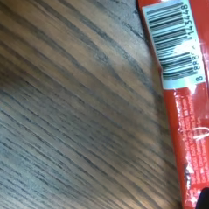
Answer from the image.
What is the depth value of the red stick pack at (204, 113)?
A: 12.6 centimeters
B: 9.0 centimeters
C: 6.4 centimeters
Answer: A
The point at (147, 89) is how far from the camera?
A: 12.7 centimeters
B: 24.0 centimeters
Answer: A
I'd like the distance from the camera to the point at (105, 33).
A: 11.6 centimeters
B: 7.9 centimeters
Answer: A
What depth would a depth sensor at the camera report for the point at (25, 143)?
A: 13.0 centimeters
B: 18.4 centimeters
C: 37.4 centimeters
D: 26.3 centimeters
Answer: A
